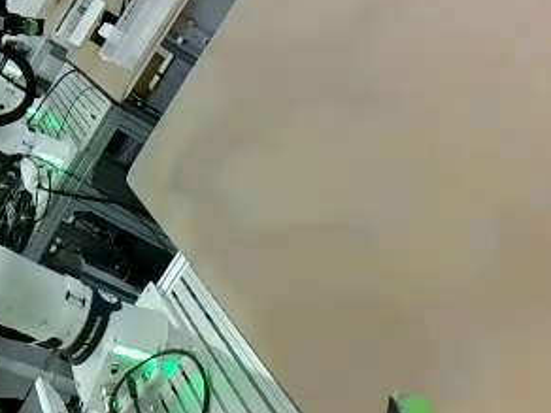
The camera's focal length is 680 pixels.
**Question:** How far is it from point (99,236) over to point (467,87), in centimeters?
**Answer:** 245.6 cm

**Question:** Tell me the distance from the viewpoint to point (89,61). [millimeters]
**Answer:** 2378 mm

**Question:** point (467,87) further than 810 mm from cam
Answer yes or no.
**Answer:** No

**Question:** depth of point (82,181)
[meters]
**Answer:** 2.227 m

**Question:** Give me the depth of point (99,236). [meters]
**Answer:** 2.886 m

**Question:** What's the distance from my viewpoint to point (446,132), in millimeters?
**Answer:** 627 mm

